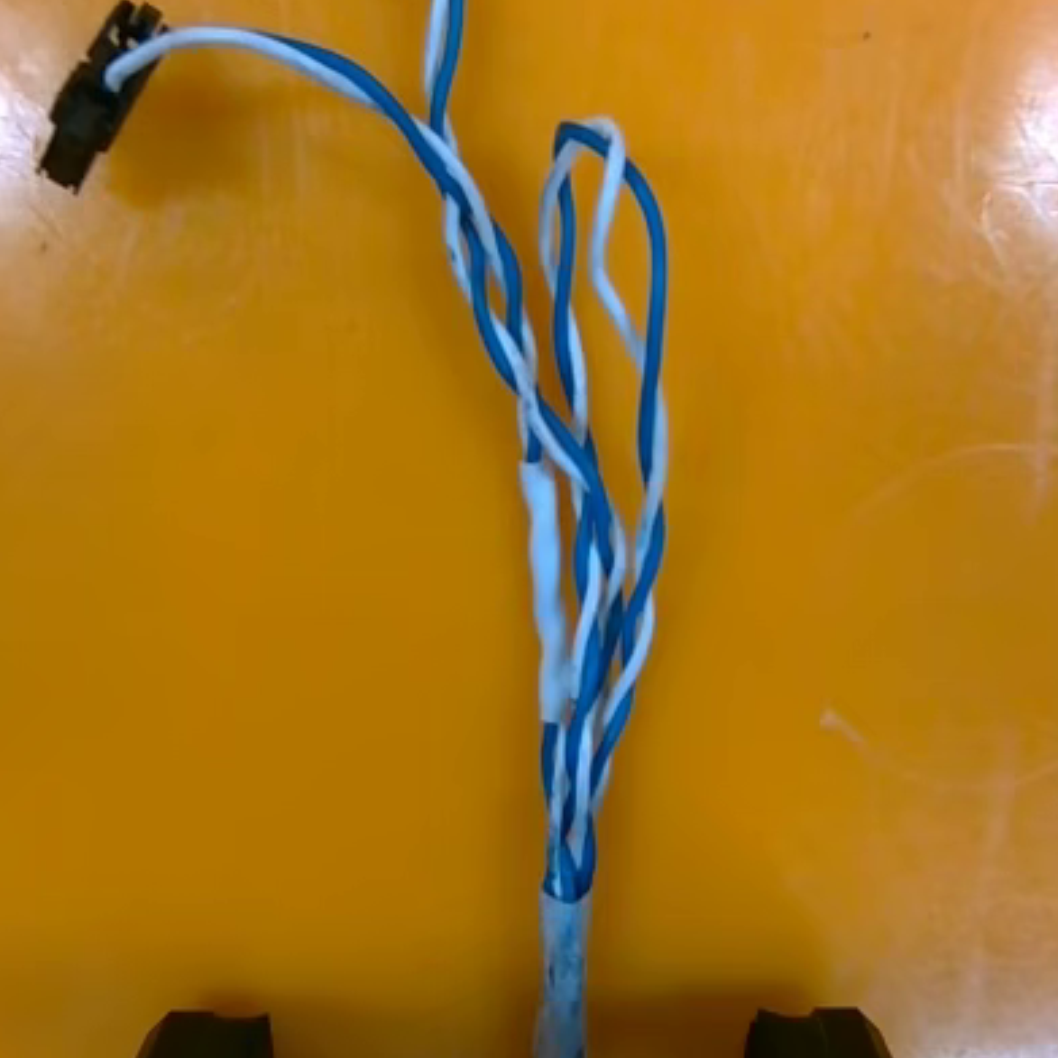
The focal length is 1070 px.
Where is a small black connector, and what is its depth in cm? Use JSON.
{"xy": [85, 120], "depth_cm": 8.1}
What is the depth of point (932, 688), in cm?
10.0
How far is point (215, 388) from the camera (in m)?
0.09
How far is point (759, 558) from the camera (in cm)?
9.7
